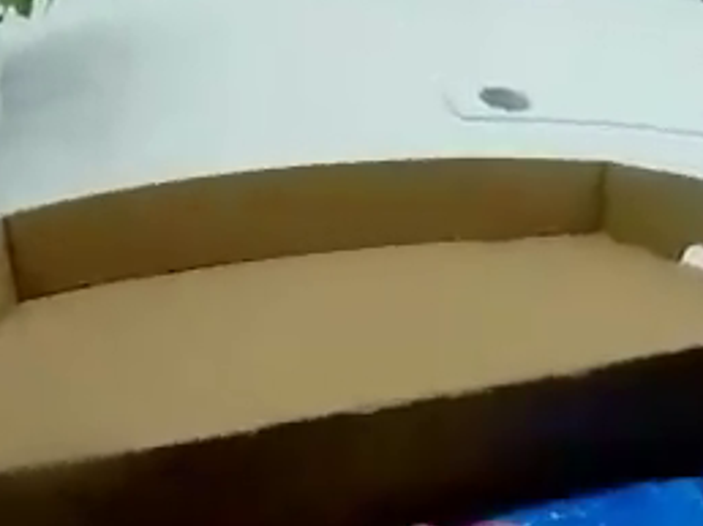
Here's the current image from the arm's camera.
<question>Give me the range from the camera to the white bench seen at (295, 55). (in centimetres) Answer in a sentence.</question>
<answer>The white bench seen at (295, 55) has a depth from the camera of 48.0 centimeters.</answer>
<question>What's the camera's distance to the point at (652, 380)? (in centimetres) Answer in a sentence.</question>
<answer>From where the picture was taken, the point at (652, 380) is about 12.9 centimeters away.</answer>
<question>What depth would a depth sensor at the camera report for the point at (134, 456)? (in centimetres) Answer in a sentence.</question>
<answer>By my estimate, the point at (134, 456) is 10.9 centimeters from the camera.</answer>
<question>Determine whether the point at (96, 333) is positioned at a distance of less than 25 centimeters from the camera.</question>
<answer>Yes</answer>
